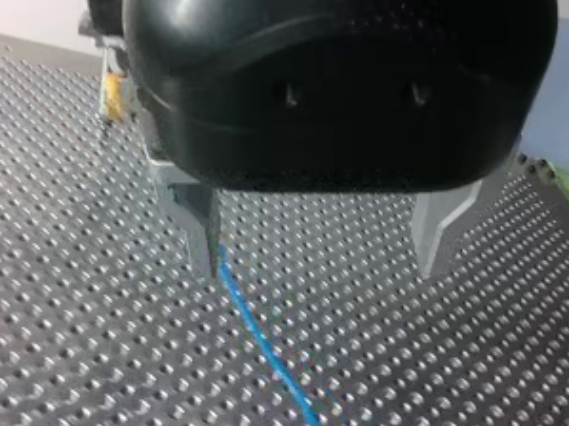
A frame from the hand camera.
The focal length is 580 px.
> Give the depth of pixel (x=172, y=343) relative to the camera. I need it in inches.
Somewhere near 15.0 in.
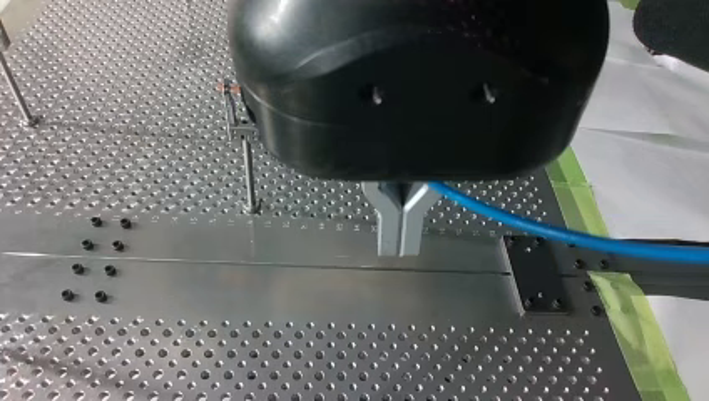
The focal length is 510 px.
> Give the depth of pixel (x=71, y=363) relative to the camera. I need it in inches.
Somewhere near 17.4 in.
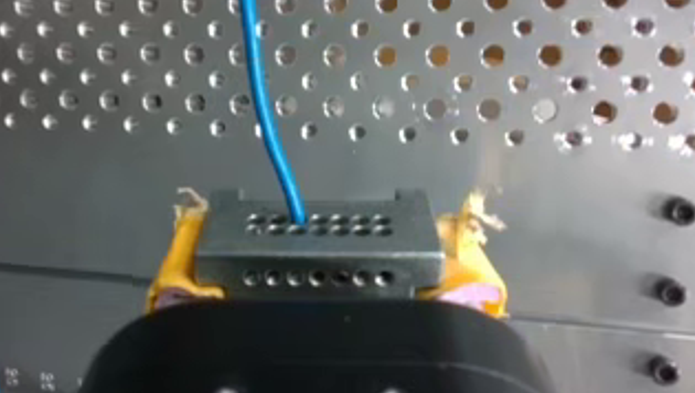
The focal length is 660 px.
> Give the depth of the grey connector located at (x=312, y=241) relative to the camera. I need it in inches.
Somewhere near 4.7 in.
